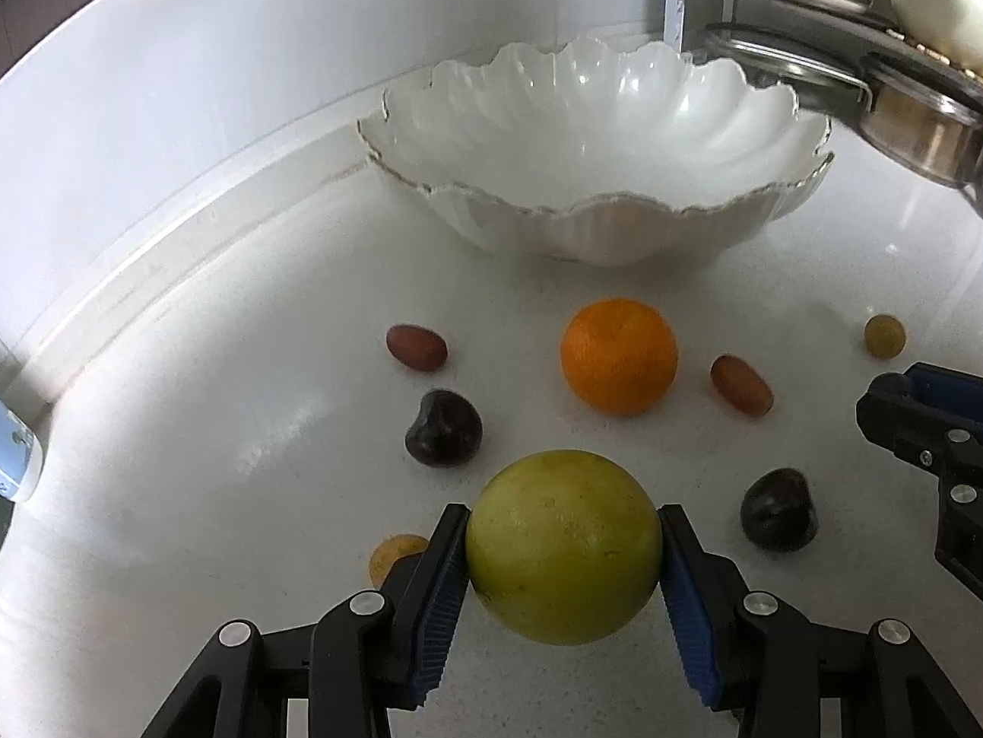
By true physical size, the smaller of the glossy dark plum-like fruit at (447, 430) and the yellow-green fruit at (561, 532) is the glossy dark plum-like fruit.
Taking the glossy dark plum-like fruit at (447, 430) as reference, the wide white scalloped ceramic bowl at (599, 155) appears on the right side in the photo.
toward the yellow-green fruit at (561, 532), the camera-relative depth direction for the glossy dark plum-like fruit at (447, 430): closer
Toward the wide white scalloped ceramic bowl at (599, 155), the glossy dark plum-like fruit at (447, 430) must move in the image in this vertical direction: up.
